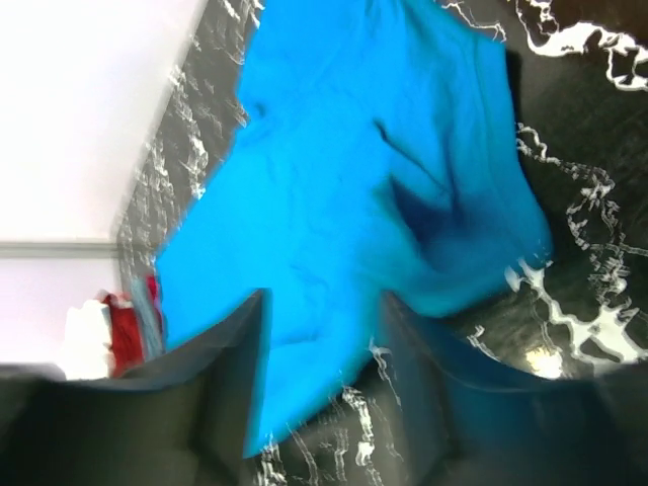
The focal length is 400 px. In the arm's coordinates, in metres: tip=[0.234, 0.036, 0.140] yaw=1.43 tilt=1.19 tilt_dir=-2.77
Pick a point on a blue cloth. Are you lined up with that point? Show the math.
Blue cloth: pixel (372, 177)
Spot straight below the gripper: (489, 289)
Error right in the image ≈ -0.088 m
Error up in the image ≈ 0.081 m
Image right, in the arm's axes = (cos(yaw), sin(yaw)) = (cos(1.43), sin(1.43)) = (0.140, 0.990)
Image up, in the arm's axes = (-sin(yaw), cos(yaw)) = (-0.990, 0.140)
Move = error right × image right + error up × image up = -0.088 × (0.140, 0.990) + 0.081 × (-0.990, 0.140) = (-0.093, -0.076) m
Goal = tip + move = (0.234, 0.036) + (-0.093, -0.076) = (0.141, -0.040) m
Length of the move = √((-0.093)² + (-0.076)²) = 0.120 m
Lined up (within 0.02 m)? 0.120 ≥ 0.02, so no
